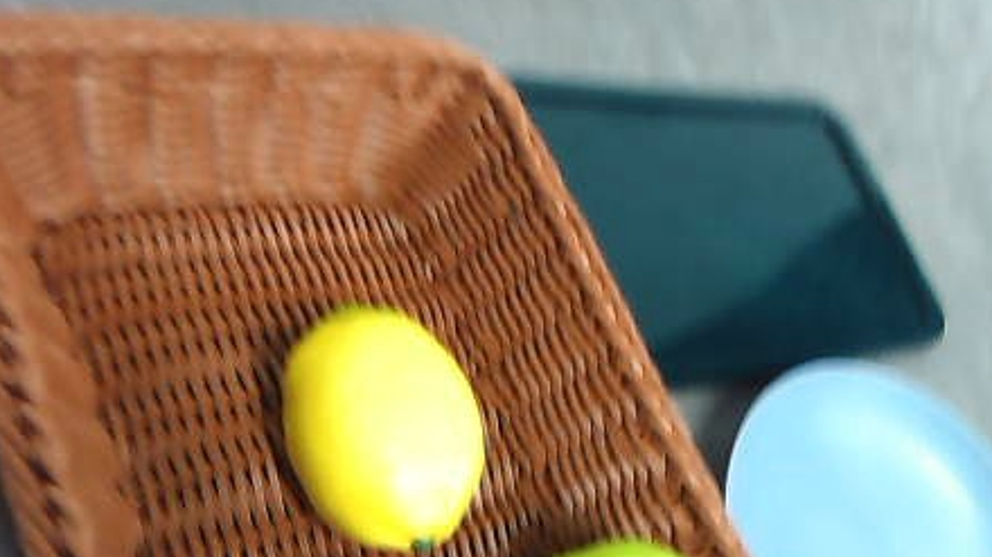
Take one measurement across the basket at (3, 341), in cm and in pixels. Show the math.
Real size ≈ 19.4 cm
Edges: (11, 499), (626, 306)
Size in pixels = √((626 − 11)² + (499 − 306)²) = 645 px
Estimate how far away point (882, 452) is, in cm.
49.0
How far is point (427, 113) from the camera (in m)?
0.375
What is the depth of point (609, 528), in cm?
34.9
